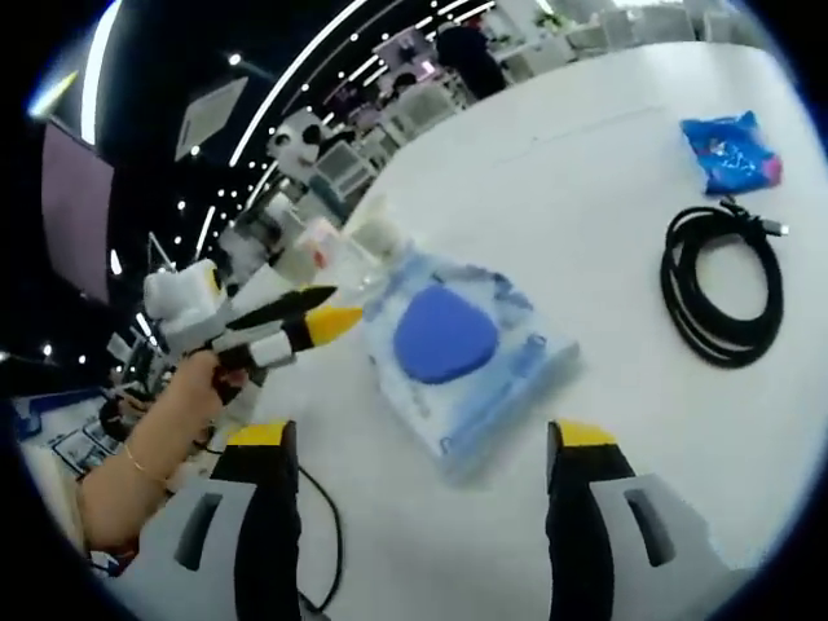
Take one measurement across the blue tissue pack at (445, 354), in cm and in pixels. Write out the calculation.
True size ≈ 12.9 cm
Opposite edges: (394, 410), (511, 284)
Size in the image = √((511 − 394)² + (410 − 284)²) = 172 px
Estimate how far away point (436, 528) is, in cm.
12.6
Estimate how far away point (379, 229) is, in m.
0.294
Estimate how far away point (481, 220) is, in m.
0.294
